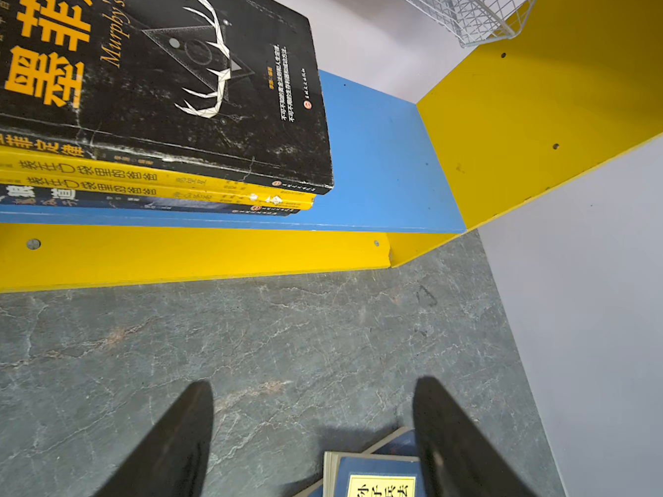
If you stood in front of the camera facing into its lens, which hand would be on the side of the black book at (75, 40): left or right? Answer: Right.
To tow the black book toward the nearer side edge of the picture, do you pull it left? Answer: Yes.
